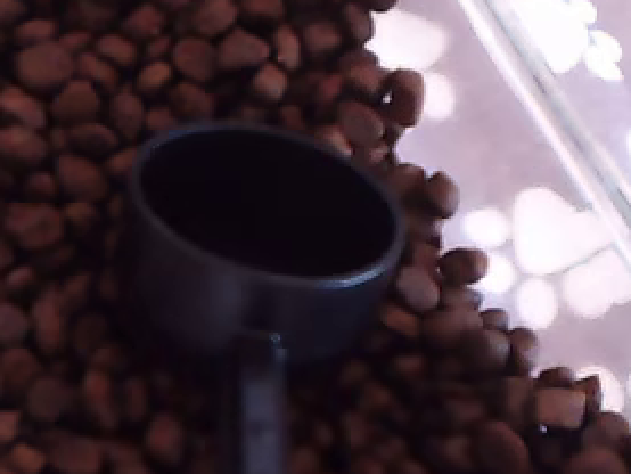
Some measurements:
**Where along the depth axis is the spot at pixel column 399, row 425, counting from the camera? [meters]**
0.173 meters.

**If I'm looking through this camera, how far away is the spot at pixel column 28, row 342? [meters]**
0.169 meters.

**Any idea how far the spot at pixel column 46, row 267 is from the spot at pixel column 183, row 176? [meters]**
0.029 meters.

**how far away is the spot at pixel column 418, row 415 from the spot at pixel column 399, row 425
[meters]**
0.004 meters.

